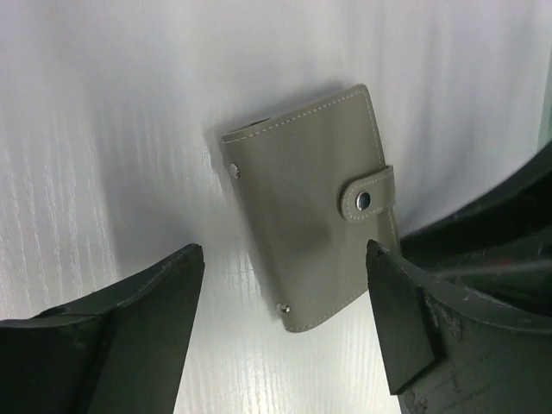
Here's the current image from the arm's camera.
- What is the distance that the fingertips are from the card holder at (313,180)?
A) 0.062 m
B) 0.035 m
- B
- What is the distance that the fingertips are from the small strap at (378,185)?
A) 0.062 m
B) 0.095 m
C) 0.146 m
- A
